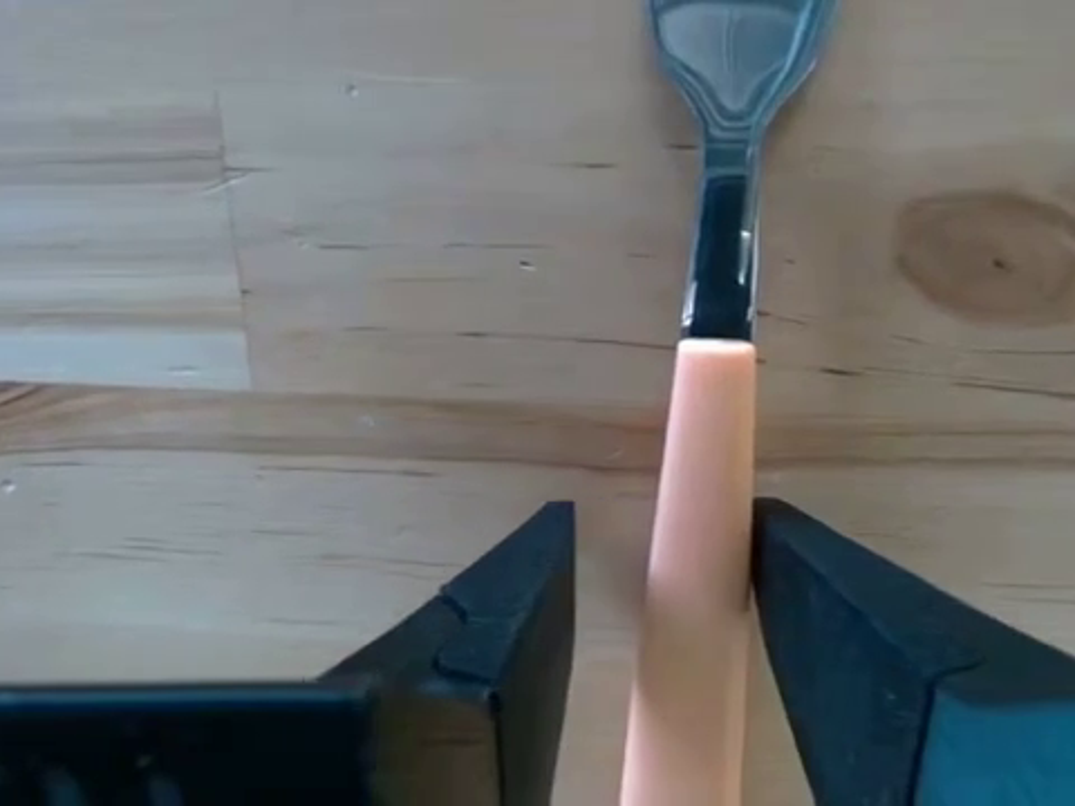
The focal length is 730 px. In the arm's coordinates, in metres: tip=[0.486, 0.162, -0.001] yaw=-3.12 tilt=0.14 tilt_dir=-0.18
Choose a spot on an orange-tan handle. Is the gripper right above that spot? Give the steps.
Orange-tan handle: pixel (688, 692)
Where the gripper would land: (677, 529)
Offset right in the picture ≈ 0.003 m
Offset up in the picture ≈ -0.015 m
Picture right, in the arm's axes = (cos(yaw), sin(yaw)) = (cos(-3.12), sin(-3.12)) = (-1.000, -0.022)
Picture up, in the arm's axes = (-sin(yaw), cos(yaw)) = (0.022, -1.000)
Move = offset right · picture right + offset up · picture up = 0.003 · (-1.000, -0.022) + (-0.015) · (0.022, -1.000) = (-0.003, 0.015) m
New position = tip + move = (0.486, 0.162) + (-0.003, 0.015) = (0.483, 0.177) m
Distance to move = √((-0.003)² + 0.015²) = 0.015 m
Lined up (within 0.02 m)? 0.015 < 0.02, so yes
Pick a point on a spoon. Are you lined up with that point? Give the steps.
Spoon: pixel (737, 45)
Where the gripper would land: (677, 529)
Offset right in the picture ≈ 0.005 m
Offset up in the picture ≈ 0.065 m
Picture right, in the arm's axes = (cos(yaw), sin(yaw)) = (cos(-3.12), sin(-3.12)) = (-1.000, -0.022)
Picture up, in the arm's axes = (-sin(yaw), cos(yaw)) = (0.022, -1.000)
Move = offset right · picture right + offset up · picture up = 0.005 · (-1.000, -0.022) + 0.065 · (0.022, -1.000) = (-0.004, -0.065) m
New position = tip + move = (0.486, 0.162) + (-0.004, -0.065) = (0.482, 0.097) m
Distance to move = √((-0.004)² + (-0.065)²) = 0.065 m
Lined up (within 0.02 m)? 0.065 ≥ 0.02, so no
